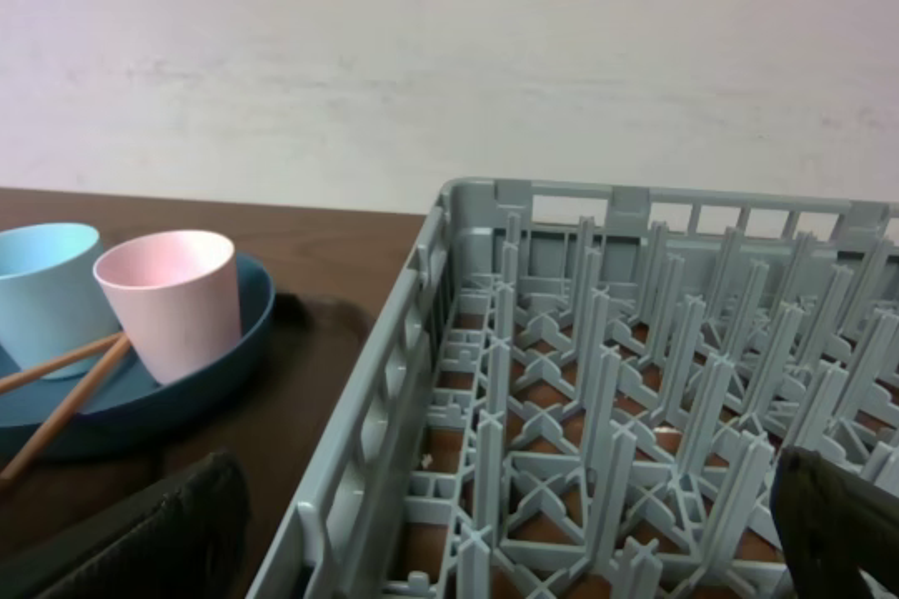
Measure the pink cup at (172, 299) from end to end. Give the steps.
Actual size ≈ 6.9 cm
Edges: (124, 326), (235, 266)
Apparent size = √((235 - 124)² + (326 - 266)²) = 126 px
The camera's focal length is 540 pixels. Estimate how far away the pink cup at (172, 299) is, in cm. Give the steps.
Depth = focal length × actual size / apparent size = 540 × 6.9 / 126 = 29.6 cm
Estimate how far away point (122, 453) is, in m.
0.303
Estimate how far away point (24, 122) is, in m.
0.597
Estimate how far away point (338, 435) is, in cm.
19.1
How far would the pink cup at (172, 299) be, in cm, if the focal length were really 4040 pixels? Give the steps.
Depth = focal length × actual size / apparent size = 4040 × 6.9 / 126 = 221.2 cm
